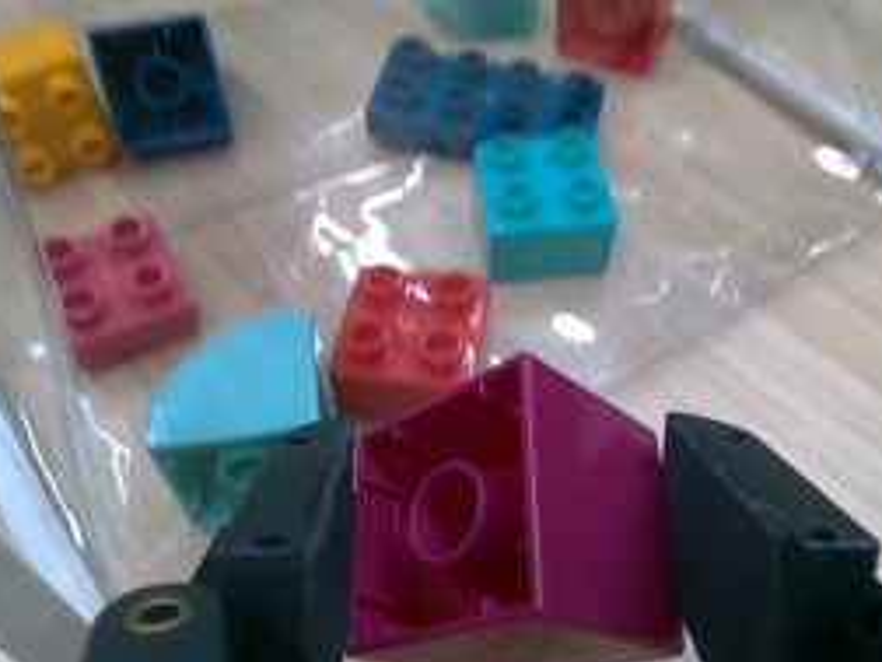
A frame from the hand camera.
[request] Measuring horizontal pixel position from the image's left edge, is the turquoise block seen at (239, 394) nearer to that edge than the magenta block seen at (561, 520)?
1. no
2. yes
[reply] 2. yes
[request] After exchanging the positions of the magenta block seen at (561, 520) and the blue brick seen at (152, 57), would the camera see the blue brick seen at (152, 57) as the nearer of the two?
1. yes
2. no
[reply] 1. yes
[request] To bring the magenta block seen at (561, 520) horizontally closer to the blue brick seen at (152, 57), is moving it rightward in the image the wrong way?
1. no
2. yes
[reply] 2. yes
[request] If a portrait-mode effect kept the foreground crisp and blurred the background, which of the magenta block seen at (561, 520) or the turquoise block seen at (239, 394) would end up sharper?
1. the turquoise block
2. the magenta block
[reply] 2. the magenta block
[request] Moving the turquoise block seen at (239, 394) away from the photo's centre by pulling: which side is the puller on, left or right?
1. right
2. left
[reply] 2. left
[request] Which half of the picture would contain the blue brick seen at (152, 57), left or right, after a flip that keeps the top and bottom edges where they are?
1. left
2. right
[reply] 2. right
